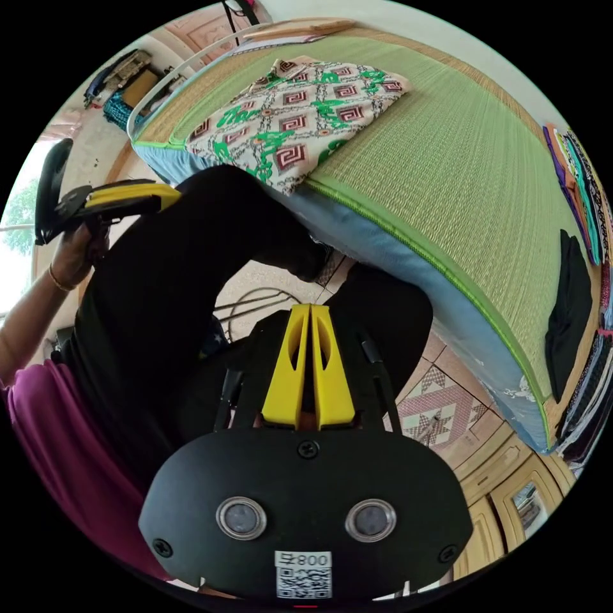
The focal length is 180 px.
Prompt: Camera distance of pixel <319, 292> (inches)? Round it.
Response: roughly 34 in

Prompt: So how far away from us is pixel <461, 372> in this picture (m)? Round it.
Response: roughly 0.74 m

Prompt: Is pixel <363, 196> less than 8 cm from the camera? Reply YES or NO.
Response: NO

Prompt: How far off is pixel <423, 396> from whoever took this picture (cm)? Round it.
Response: roughly 80 cm

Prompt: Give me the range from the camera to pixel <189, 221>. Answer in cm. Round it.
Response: roughly 20 cm

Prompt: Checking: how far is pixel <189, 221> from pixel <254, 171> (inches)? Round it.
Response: roughly 5 in

